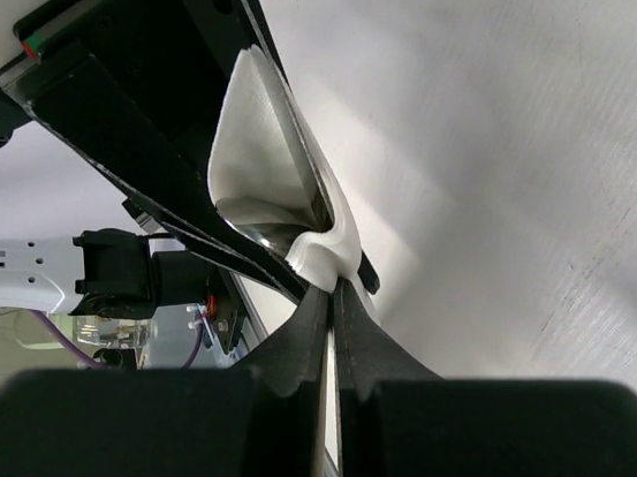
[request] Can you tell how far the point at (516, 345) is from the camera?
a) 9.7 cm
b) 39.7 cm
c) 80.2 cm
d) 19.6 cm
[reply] d)
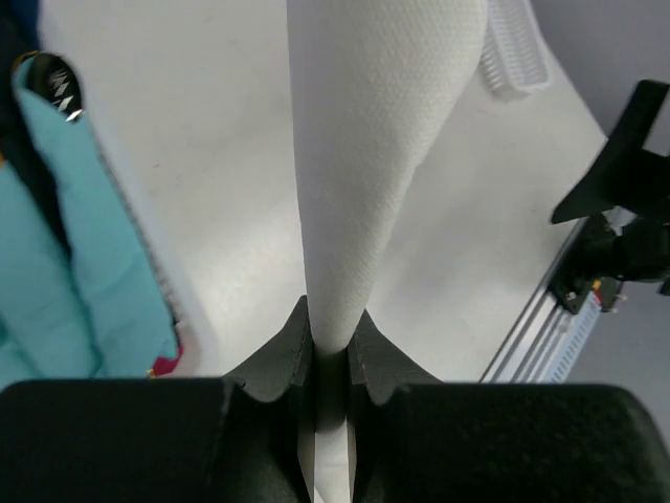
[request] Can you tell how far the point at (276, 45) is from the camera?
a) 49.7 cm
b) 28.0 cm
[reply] a)
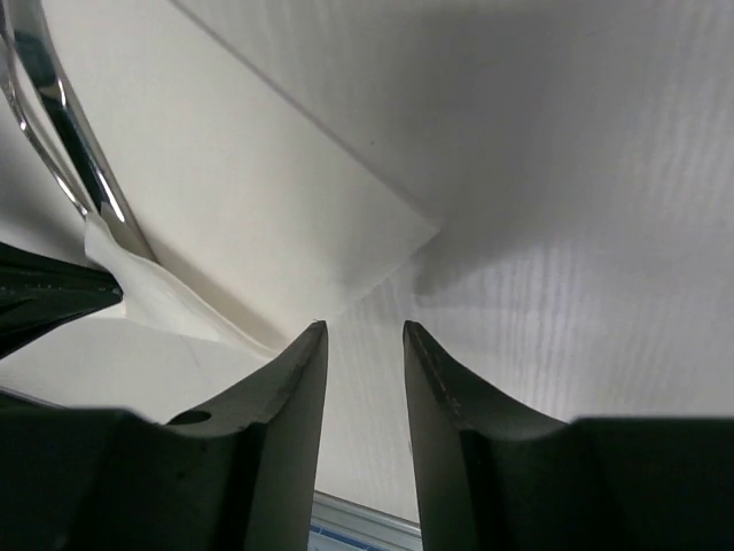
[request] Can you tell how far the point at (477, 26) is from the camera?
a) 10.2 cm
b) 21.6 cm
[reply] a)
